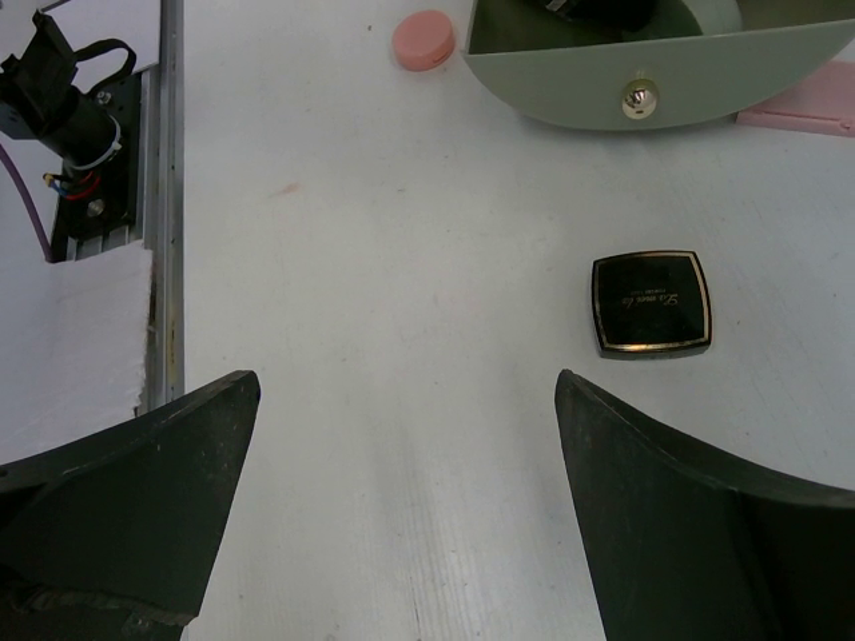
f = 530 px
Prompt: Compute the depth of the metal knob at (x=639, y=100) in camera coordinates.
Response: Roughly 32.3 centimeters.

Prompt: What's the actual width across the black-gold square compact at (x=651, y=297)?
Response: Roughly 6.7 centimeters.

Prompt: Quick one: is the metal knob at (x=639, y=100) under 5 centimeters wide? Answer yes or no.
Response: Yes.

